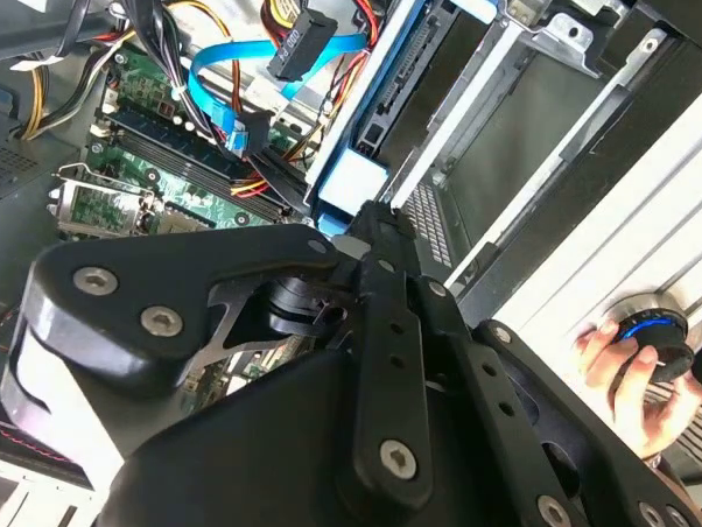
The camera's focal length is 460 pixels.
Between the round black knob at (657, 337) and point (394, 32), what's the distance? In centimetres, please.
35.5 cm.

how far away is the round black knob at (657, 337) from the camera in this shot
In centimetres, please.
38.7 cm.

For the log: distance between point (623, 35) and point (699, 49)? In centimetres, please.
2.4 cm.

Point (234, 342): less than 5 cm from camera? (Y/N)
N.

